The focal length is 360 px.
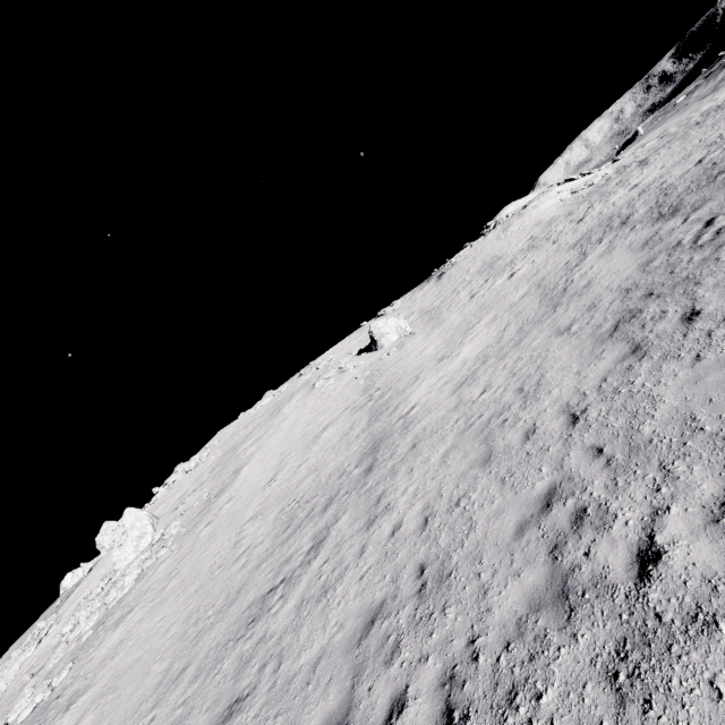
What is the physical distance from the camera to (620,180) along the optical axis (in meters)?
25.5

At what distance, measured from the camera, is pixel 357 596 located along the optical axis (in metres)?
8.25

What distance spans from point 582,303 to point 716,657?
36.9 feet

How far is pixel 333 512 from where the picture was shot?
12.8 m

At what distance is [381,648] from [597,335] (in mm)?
9154

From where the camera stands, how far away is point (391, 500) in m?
10.7

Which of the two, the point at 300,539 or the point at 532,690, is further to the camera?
the point at 300,539

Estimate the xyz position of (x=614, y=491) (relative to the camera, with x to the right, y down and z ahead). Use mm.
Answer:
(3914, 1997, 5629)

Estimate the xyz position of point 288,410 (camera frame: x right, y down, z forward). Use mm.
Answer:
(-6272, 4069, 30641)

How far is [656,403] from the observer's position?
21.1ft

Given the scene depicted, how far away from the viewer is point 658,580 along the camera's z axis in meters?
4.21

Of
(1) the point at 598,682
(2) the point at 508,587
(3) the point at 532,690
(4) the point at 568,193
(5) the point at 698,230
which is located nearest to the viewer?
(1) the point at 598,682

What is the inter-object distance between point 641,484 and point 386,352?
73.8 feet

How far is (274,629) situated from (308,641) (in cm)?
190

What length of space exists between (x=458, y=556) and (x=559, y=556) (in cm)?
207

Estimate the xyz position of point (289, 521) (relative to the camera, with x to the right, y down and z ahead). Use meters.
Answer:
(-3.00, 6.53, 14.87)

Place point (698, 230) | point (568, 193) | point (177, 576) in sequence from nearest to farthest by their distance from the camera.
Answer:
point (698, 230), point (177, 576), point (568, 193)

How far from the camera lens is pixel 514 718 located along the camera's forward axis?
4145 mm

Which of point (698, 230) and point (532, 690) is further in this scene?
point (698, 230)

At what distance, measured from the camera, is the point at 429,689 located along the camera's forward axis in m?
5.20

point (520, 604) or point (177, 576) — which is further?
point (177, 576)

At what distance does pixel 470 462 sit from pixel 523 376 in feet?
11.7

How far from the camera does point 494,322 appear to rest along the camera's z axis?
1797 centimetres
